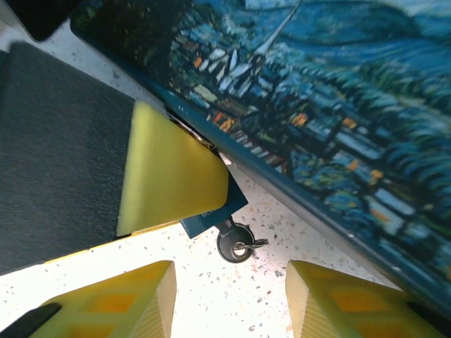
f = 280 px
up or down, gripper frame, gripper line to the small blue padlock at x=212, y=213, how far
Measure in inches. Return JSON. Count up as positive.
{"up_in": 0.7}

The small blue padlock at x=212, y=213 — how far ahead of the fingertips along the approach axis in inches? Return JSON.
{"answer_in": 0.4}

